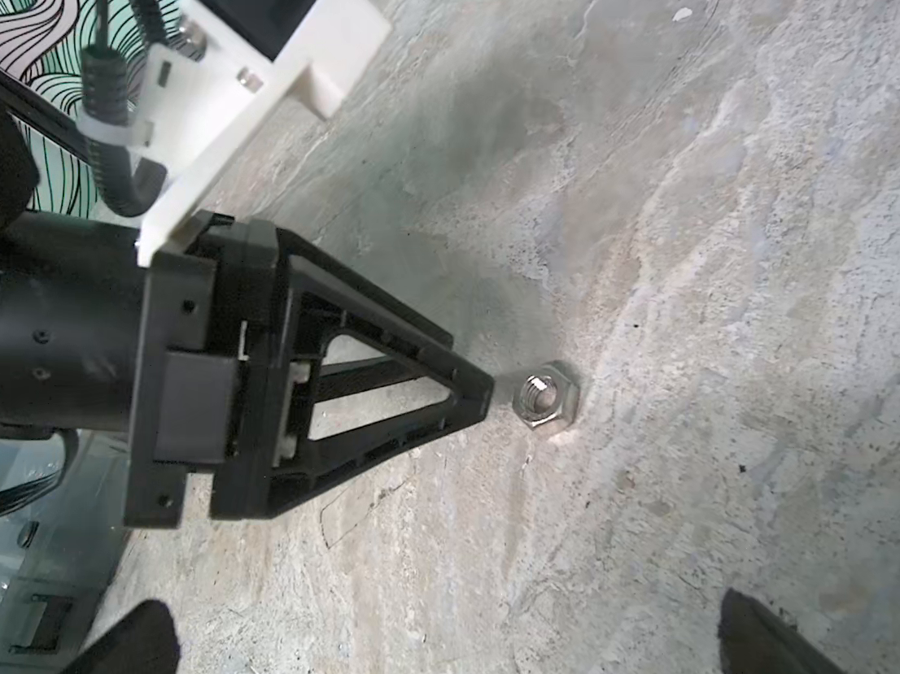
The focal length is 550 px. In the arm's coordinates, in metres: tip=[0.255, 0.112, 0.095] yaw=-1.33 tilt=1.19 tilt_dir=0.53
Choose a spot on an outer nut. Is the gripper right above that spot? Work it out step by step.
Outer nut: at (547, 393)
Where the gripper would land: (620, 671)
Offset right in the image ~ -0.008 m
Offset up in the image ~ 0.082 m
Image right, in the arm's axes = (cos(yaw), sin(yaw)) = (cos(-1.33), sin(-1.33)) = (0.238, -0.971)
Image up, in the arm's axes = (-sin(yaw), cos(yaw)) = (0.971, 0.238)
Move = offset right * image right + offset up * image up = -0.008 * (0.238, -0.971) + 0.082 * (0.971, 0.238) = (0.078, 0.027) m
Target = tip + move = (0.255, 0.112) + (0.078, 0.027) = (0.333, 0.139) m
Distance to move = sqrt(0.078**2 + 0.027**2) = 0.083 m
Lined up (within 0.02 m)? 0.083 >= 0.02, so no
